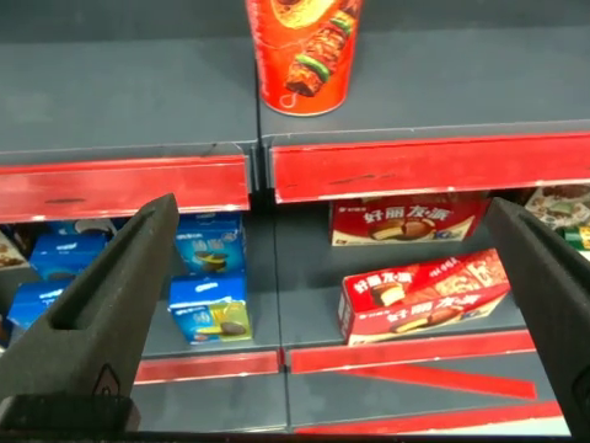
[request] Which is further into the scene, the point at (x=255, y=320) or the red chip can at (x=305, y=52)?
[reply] the point at (x=255, y=320)
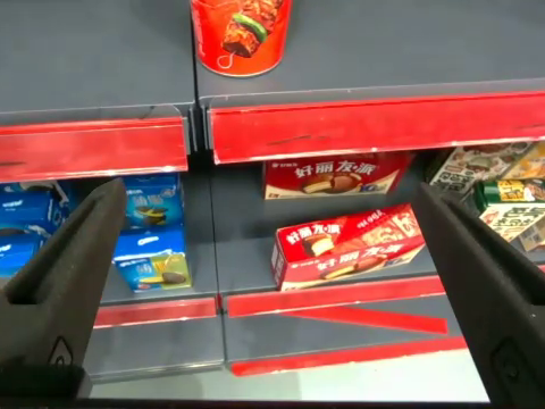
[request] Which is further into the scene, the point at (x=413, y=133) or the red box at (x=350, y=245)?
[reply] the red box at (x=350, y=245)
